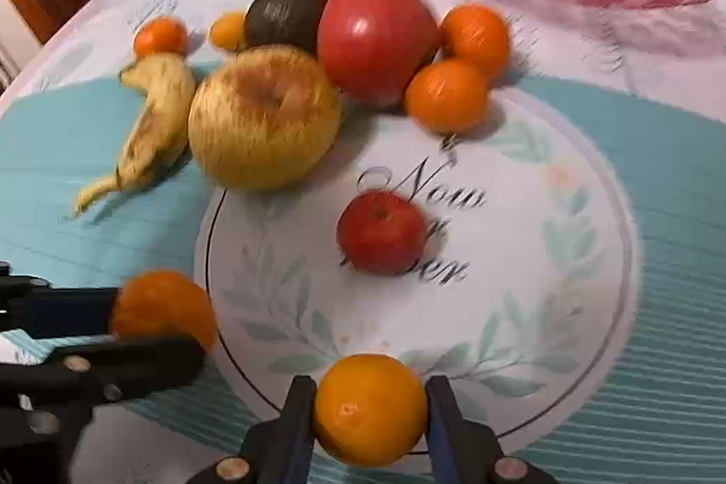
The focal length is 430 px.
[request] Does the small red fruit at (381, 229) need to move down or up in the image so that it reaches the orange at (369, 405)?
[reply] down
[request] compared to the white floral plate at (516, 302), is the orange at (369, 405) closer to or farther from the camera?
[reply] closer
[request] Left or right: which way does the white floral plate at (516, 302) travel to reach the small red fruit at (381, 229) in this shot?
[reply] left
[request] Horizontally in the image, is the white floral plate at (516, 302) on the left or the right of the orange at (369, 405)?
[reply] right
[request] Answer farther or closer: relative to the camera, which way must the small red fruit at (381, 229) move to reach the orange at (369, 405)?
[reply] closer
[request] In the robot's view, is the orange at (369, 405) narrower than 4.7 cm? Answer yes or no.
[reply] Yes
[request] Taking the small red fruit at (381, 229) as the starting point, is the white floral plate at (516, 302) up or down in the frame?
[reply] down
